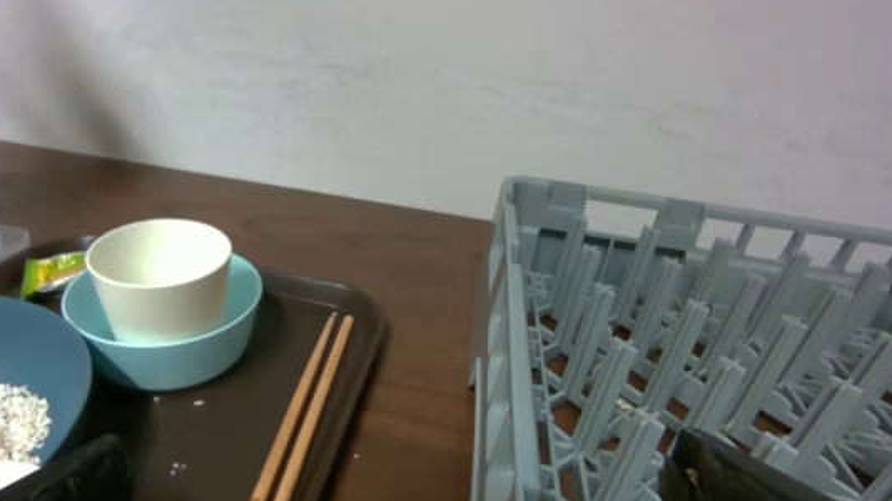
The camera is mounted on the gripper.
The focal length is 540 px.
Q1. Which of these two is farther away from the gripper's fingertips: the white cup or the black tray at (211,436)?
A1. white cup

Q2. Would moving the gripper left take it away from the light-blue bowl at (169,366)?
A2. No.

